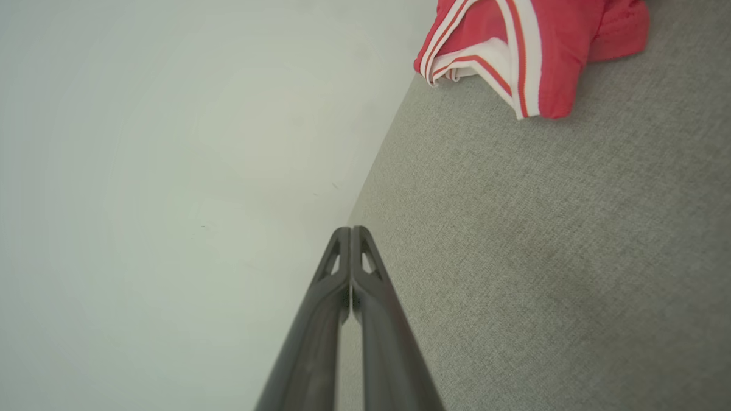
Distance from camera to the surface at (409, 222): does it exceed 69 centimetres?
Nope.
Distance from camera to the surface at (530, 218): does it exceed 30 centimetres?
Nope.
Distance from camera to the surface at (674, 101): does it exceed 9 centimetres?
Yep.
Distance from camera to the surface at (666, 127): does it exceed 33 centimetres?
Nope.
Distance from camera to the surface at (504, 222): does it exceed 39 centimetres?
Nope.
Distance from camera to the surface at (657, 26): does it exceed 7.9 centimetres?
Yep.
